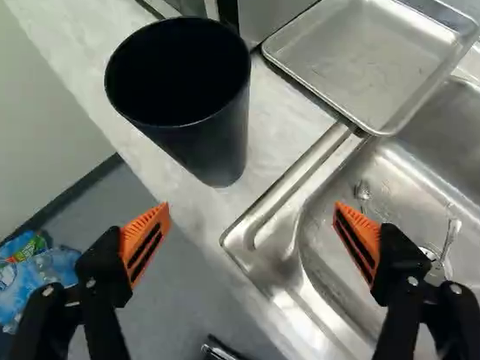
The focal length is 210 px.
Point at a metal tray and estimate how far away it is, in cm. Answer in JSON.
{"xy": [365, 55], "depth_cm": 34.2}
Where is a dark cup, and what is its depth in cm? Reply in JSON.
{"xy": [219, 138], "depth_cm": 13.9}
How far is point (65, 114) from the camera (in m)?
0.773
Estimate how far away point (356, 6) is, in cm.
38.8
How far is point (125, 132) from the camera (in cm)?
30.0
